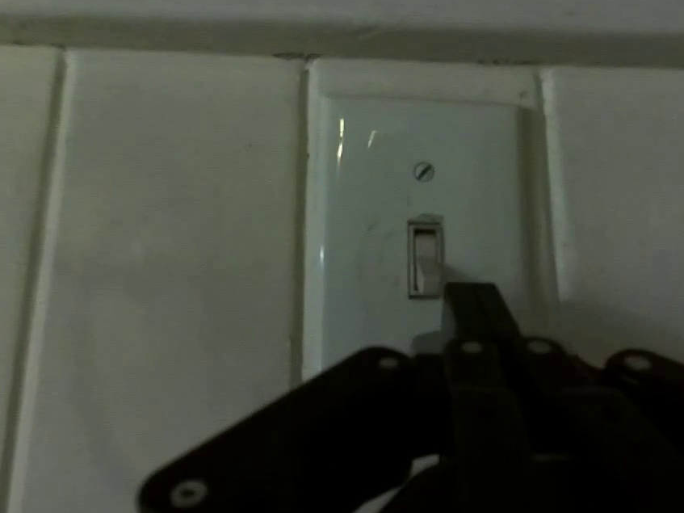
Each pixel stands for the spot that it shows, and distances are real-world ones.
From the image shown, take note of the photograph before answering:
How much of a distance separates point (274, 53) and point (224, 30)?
0.061 ft

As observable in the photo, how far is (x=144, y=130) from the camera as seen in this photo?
0.654 ft

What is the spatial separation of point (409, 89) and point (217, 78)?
0.217ft

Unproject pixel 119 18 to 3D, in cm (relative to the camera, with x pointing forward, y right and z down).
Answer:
(19.4, -7.2, -7.7)

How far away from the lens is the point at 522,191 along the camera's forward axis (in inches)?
7.77

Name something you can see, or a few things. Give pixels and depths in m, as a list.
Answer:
- switch [428, 267]: 0.189 m

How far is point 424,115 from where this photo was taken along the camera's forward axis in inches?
7.90

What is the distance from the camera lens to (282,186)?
0.197 m

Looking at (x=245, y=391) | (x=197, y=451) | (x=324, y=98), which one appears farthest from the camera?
(x=324, y=98)

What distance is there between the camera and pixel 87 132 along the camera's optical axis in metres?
0.199

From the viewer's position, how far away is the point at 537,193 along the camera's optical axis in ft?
0.653

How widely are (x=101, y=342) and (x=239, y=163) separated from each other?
7.1 cm

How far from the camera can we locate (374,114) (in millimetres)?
201

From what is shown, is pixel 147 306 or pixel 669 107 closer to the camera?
pixel 147 306

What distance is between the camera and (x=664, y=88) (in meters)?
0.209

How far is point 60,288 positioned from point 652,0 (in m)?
0.216

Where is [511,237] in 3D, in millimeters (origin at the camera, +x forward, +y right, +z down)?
(193, 56, -6)

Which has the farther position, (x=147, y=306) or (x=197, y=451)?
(x=147, y=306)
